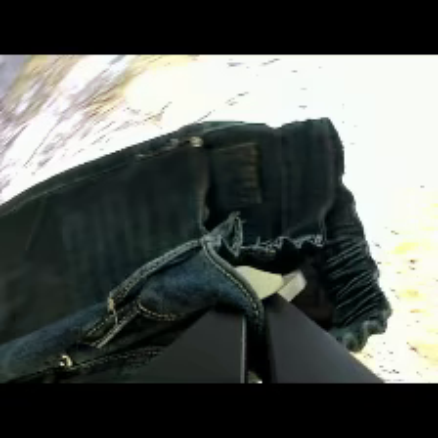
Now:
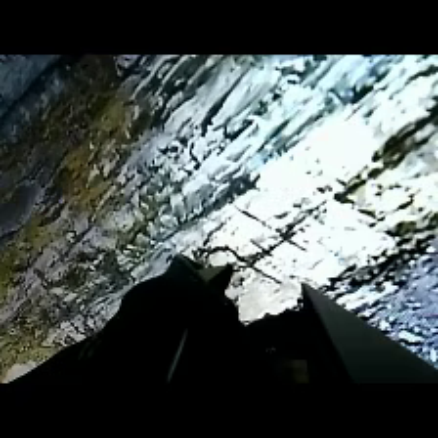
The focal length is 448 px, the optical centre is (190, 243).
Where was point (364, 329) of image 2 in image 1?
on the gripper
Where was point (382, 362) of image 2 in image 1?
on the gripper
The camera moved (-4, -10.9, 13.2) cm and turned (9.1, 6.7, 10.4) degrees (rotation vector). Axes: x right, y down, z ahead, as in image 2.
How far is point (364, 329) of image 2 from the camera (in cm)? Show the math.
In image 1: it moves with the camera, so can't triangulate
Estimated depth ≈ 13.9 cm
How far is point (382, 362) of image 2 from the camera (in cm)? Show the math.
In image 1: it moves with the camera, so can't triangulate
Estimated depth ≈ 11.9 cm
